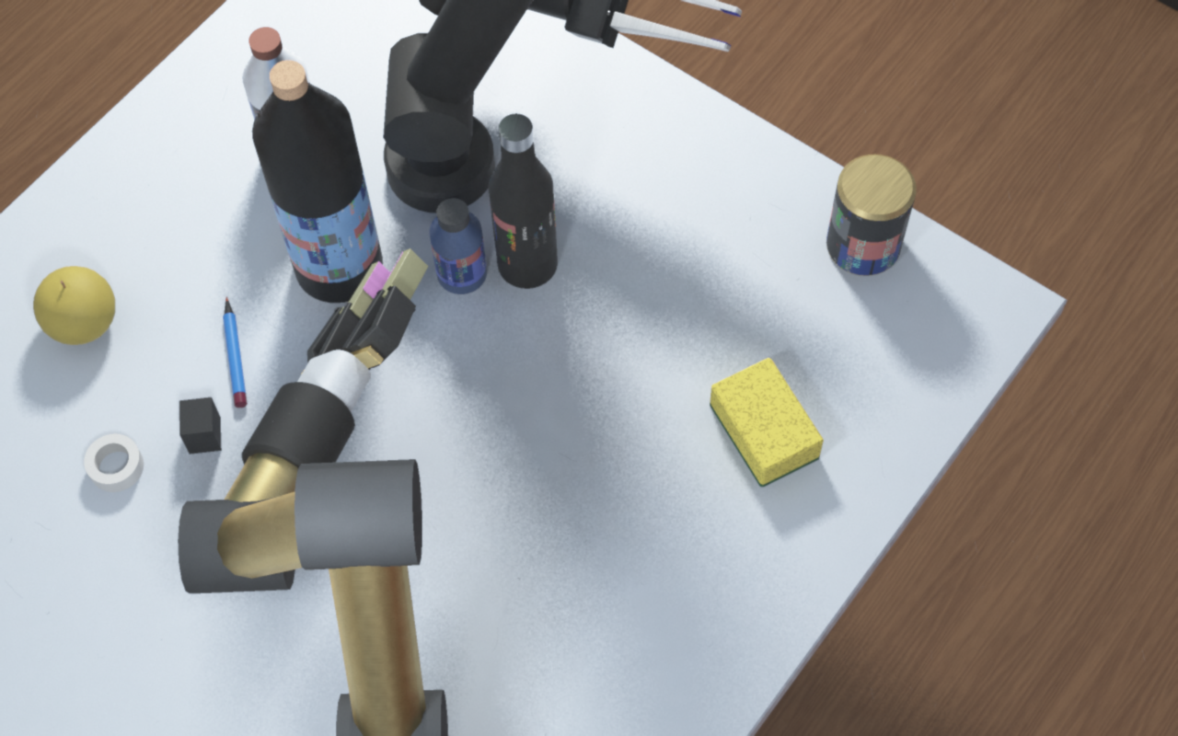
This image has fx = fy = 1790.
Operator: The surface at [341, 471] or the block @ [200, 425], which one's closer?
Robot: the surface at [341, 471]
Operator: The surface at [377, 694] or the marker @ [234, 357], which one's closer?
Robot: the surface at [377, 694]
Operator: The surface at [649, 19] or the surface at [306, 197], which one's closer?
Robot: the surface at [306, 197]
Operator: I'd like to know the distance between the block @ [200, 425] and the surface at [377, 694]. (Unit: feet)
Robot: 1.5 feet
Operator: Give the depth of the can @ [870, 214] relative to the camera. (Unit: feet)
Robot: 5.5 feet
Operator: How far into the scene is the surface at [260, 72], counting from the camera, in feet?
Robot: 5.6 feet
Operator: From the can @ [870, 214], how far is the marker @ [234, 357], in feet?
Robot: 2.0 feet
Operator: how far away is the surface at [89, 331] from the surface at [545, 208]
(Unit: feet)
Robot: 1.5 feet
